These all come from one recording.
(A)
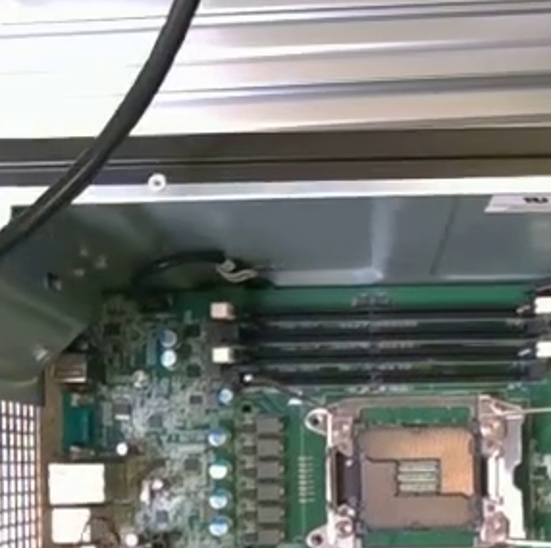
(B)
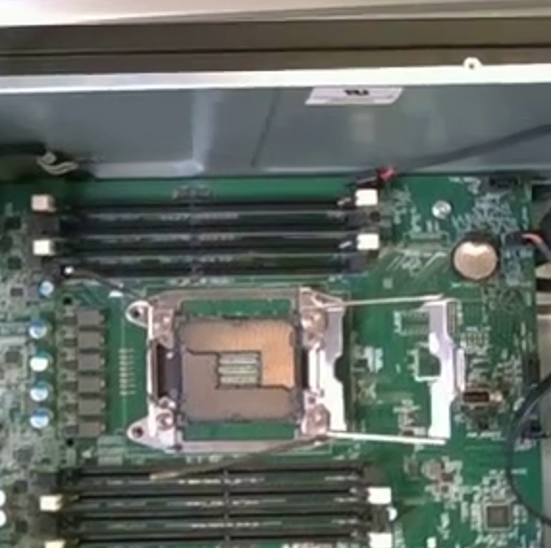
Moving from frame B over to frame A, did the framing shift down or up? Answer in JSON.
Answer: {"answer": "up"}
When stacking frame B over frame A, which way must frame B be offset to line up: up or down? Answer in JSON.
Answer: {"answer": "down"}
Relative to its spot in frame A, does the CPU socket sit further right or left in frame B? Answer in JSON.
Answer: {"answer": "left"}
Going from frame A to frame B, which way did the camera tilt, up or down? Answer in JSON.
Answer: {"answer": "down"}
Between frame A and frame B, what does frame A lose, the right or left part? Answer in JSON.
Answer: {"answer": "right"}
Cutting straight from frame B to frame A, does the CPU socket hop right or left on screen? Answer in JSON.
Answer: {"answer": "right"}
